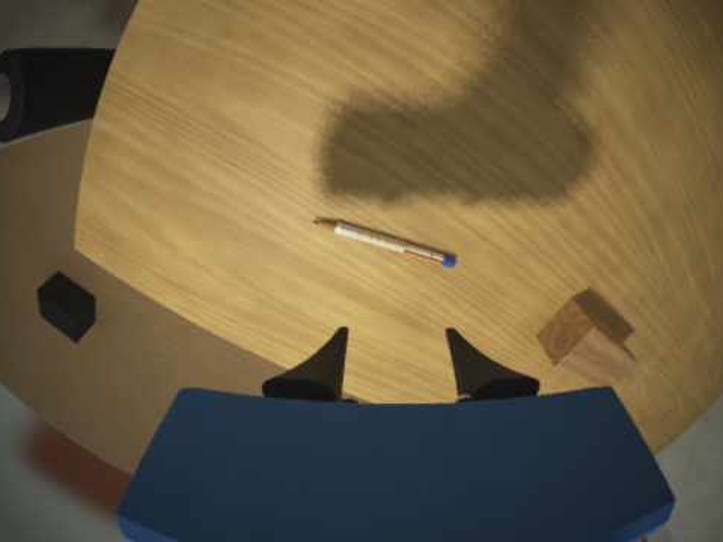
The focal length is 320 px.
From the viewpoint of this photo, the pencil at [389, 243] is two hundred fourteen millimetres away.
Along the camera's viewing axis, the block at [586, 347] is two hundred nineteen millimetres out.
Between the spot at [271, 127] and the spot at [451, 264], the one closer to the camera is the spot at [271, 127].
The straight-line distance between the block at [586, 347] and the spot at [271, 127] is two hundred ninety-three millimetres.
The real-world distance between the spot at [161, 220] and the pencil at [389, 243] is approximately one hundred seventy-three millimetres.
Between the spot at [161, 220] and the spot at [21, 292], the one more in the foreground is the spot at [161, 220].
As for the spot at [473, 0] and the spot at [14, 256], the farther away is the spot at [14, 256].
